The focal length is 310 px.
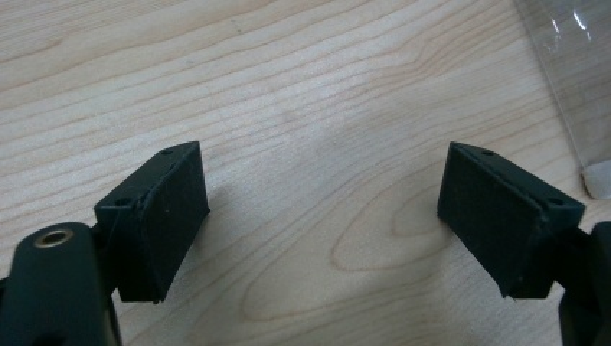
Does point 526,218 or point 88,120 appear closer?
point 526,218

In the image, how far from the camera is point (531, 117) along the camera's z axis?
0.118 meters

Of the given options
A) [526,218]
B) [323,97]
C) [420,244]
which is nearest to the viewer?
[526,218]

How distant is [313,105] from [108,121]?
0.075 metres

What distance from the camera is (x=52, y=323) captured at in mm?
44

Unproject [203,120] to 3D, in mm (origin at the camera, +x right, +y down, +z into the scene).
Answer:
(-37, -19, 115)

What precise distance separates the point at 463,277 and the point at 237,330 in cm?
6.8

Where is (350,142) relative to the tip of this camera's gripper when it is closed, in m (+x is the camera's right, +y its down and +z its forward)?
(0.011, -0.007, 0.005)

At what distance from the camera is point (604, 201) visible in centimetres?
10.4

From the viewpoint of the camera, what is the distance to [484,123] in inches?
4.58

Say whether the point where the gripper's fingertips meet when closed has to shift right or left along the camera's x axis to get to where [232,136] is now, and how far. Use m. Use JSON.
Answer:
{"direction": "left", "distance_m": 0.031}

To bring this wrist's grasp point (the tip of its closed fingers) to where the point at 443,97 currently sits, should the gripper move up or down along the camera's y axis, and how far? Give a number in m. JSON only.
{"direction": "up", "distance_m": 0.025}

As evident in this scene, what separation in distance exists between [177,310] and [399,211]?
0.241 ft

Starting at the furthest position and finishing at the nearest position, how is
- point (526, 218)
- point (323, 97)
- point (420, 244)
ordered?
1. point (323, 97)
2. point (420, 244)
3. point (526, 218)

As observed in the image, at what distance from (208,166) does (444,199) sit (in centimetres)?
7.8

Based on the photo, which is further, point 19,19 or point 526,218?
point 19,19

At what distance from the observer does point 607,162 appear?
101 mm

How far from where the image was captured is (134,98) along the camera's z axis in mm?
118

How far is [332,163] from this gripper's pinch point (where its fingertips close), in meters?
0.005

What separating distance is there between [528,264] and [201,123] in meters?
0.105

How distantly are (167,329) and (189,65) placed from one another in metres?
0.095

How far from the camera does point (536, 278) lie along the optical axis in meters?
0.065

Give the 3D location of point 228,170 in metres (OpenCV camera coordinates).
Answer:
(-0.026, -0.001, 0.107)

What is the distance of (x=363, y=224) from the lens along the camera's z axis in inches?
3.94

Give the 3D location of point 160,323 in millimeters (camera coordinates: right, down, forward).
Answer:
(-41, 42, 87)

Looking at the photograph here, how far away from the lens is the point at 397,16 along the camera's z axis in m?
0.139

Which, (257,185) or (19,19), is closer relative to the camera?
(257,185)
